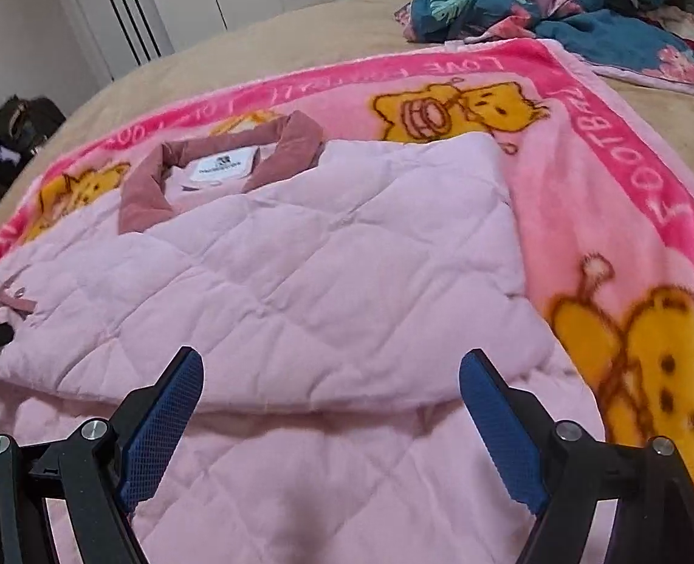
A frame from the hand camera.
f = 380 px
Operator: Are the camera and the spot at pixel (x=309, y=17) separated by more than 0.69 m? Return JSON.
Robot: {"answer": true}
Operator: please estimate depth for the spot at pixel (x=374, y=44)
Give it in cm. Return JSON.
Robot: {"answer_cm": 68.9}
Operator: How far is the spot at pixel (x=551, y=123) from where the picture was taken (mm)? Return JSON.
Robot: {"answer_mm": 336}
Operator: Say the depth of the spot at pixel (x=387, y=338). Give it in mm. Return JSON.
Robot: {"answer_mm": 183}
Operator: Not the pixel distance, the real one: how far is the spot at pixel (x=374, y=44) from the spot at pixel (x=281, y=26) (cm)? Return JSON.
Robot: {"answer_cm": 56.7}
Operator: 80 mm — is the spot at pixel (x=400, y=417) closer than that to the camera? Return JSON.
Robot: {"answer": false}
